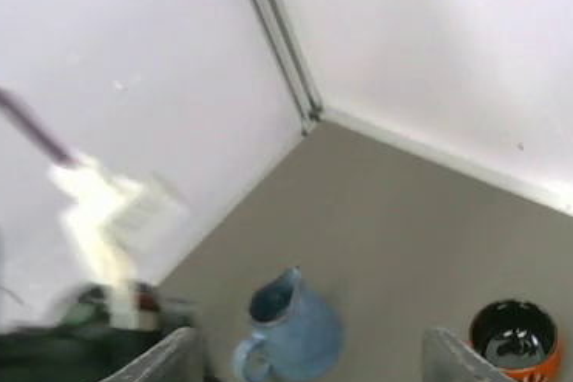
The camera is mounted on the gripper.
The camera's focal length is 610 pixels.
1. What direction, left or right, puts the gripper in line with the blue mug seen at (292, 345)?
left
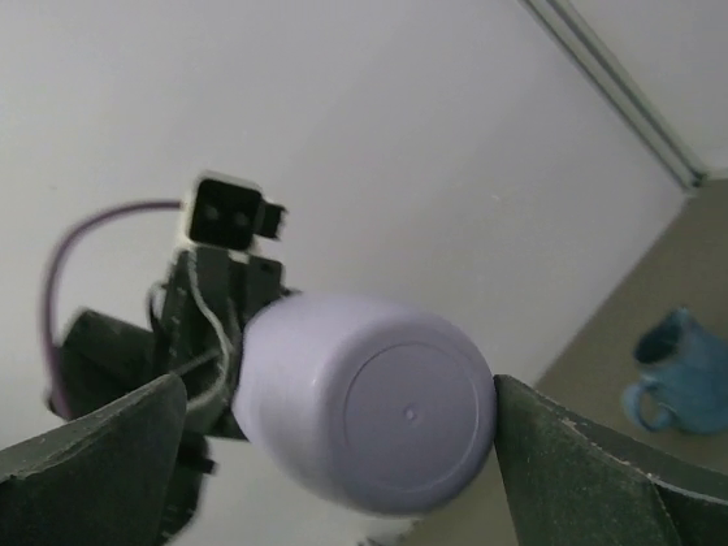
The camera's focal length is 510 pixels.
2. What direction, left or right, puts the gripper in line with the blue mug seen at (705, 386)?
right
